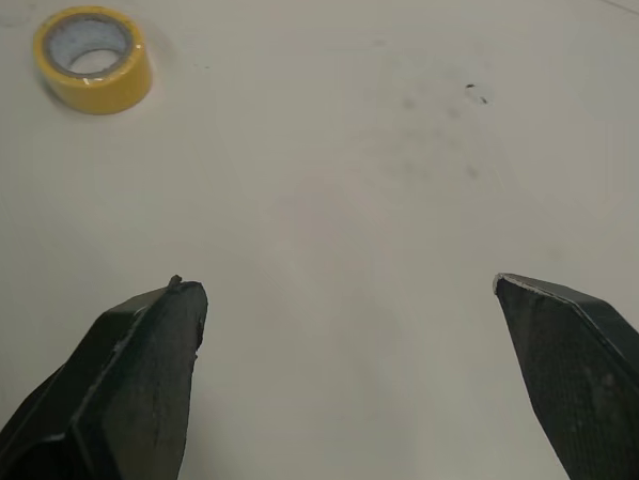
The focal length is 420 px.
[request] distance from the spot at pixel (x=406, y=194) to the spot at pixel (x=198, y=296) in cm? Number only.
[reply] 12.3
[request] The spot at pixel (x=42, y=119) — depth in cm? Number only.
[reply] 18.4
[request] What's the range from the camera to the spot at pixel (x=198, y=296) in cm? Number only.
[reply] 9.9
